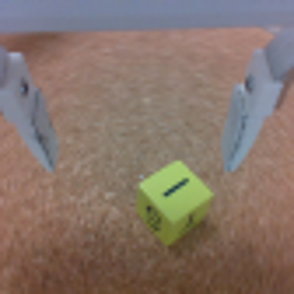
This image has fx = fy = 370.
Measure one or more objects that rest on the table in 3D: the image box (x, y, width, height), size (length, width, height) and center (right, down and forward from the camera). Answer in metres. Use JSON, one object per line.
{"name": "yellow-green cube", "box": [136, 161, 78, 84], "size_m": [0.041, 0.035, 0.037], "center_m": [0.015, 0.036, 0.242]}

